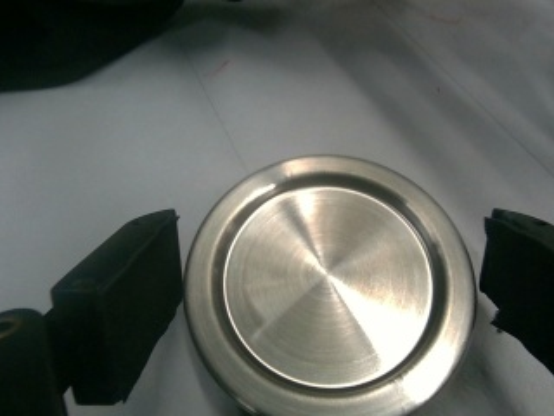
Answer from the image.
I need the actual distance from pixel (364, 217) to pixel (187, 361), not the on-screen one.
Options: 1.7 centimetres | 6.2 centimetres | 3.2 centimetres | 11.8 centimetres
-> 6.2 centimetres
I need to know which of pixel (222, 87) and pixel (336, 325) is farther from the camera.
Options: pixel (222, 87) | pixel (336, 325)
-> pixel (222, 87)
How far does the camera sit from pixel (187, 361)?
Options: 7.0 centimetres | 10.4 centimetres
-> 10.4 centimetres
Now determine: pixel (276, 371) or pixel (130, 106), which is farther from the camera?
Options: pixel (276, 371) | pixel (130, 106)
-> pixel (130, 106)
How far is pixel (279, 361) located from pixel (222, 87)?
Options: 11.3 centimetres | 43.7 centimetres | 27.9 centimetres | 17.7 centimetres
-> 11.3 centimetres
